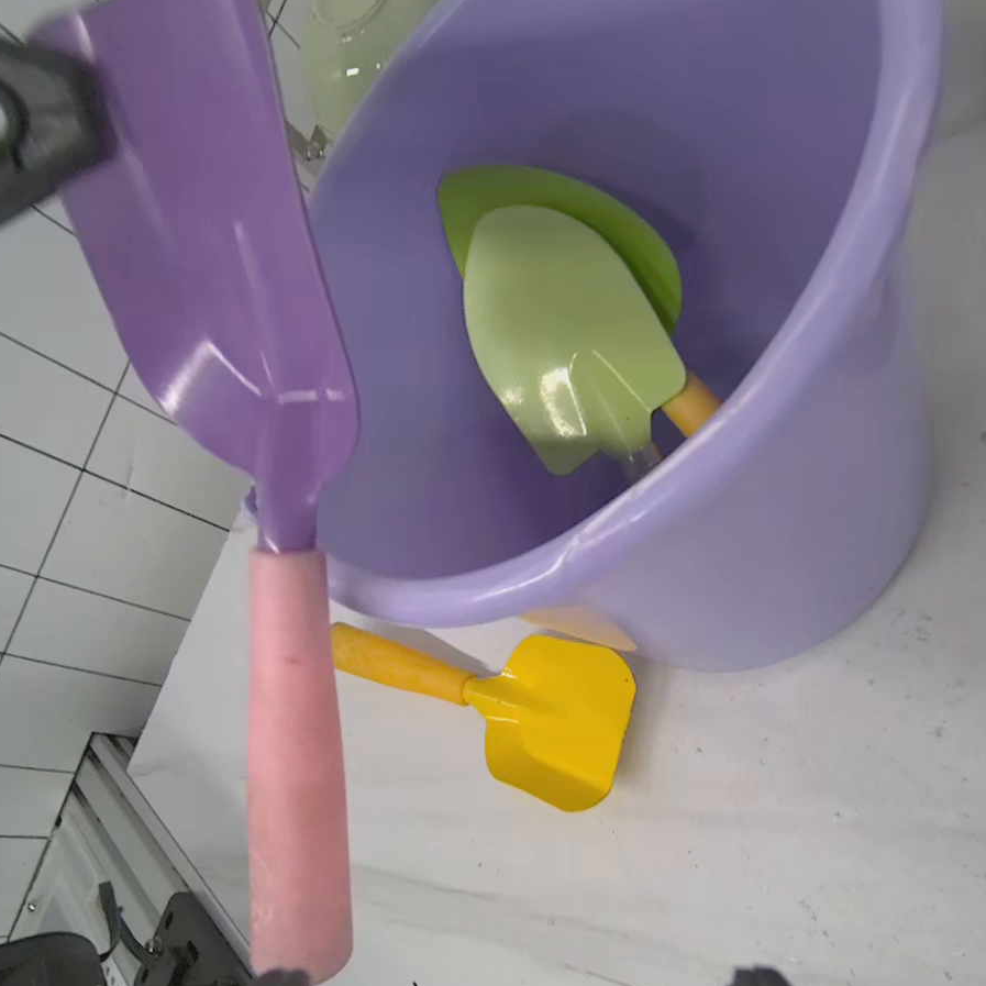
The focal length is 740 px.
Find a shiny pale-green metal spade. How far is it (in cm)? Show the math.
Location: (573, 346)
Endpoints: (488, 381), (640, 286)
Span in pixels = √((640 - 488)² + (381 - 286)²) = 179 px
Real span ≈ 6.6 cm
Depth = focal length × real span / span in pixels = 740 × 6.6 / 179 = 27.3 cm
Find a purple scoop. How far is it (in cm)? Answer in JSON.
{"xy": [191, 209], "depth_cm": 14.7}
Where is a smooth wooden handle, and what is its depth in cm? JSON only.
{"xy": [375, 657], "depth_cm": 40.4}
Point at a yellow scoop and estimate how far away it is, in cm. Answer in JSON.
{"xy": [558, 704], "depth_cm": 34.8}
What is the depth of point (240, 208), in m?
0.145
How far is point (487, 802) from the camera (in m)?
0.367
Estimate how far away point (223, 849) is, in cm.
47.9
